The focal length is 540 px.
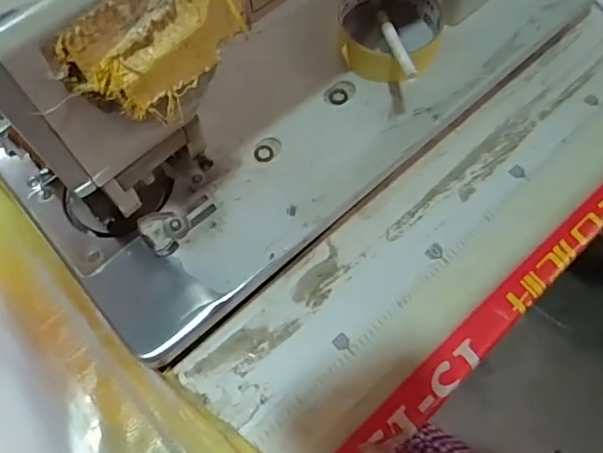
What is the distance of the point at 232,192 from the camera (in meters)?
0.382

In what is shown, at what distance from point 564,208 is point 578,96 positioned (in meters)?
0.115

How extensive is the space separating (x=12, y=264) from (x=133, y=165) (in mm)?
147

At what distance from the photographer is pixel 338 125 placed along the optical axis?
1.328 ft

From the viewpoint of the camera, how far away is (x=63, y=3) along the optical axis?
0.196 m

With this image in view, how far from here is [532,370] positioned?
1.184 meters

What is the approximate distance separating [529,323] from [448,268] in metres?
0.895

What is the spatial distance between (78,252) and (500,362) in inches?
43.72

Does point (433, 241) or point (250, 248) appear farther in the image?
point (433, 241)

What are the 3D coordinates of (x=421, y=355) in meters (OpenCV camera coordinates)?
(0.084, 0.091, 0.383)

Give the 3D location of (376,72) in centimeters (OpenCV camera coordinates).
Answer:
(5.8, -11.8, 41.7)

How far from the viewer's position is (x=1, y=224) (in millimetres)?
394

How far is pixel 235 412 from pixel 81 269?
14.4cm

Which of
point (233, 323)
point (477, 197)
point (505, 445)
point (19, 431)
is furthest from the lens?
point (505, 445)

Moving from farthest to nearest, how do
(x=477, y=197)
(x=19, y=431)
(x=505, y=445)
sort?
(x=505, y=445) → (x=477, y=197) → (x=19, y=431)

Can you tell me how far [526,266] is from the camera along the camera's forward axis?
0.411m

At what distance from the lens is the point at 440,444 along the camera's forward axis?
1.717 ft

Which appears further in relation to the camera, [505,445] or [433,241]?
[505,445]

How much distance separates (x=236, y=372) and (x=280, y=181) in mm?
139

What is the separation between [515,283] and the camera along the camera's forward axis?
40.3cm

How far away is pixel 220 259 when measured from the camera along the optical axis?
0.363 meters

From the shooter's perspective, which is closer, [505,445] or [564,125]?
[564,125]

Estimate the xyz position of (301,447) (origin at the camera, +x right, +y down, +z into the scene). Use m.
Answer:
(0.000, 0.148, 0.364)
